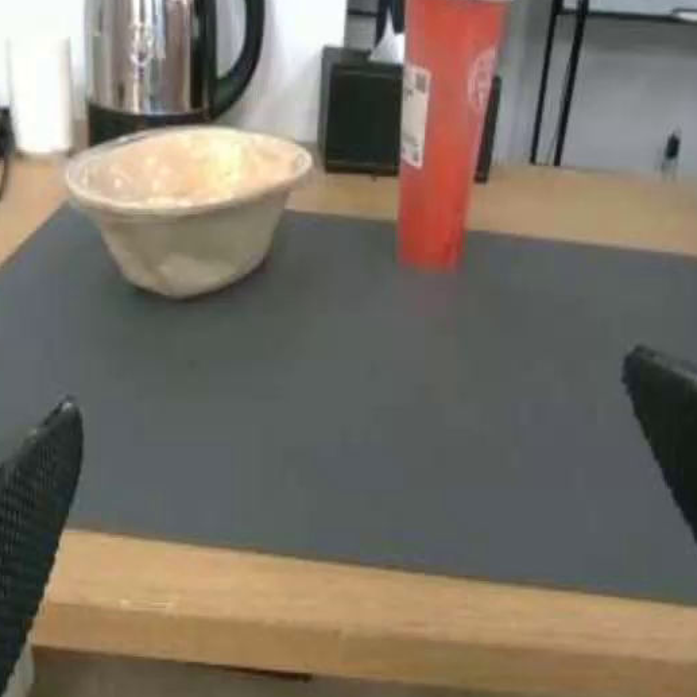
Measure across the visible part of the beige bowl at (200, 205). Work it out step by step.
Real span ~ 14.4 cm
Endpoints: (100, 231), (299, 181)
Apparent span = sqrt((299 - 100)**2 + (231 - 181)**2) = 205 px
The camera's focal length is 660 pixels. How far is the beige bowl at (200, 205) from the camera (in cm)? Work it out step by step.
Depth = focal length * real span / apparent span = 660 * 14.4 / 205 = 46.4 cm
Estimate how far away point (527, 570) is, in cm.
29.6
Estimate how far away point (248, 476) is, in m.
0.336
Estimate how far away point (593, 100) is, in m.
3.087
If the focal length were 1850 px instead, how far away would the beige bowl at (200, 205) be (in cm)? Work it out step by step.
Depth = focal length * real span / apparent span = 1850 * 14.4 / 205 = 130.0 cm
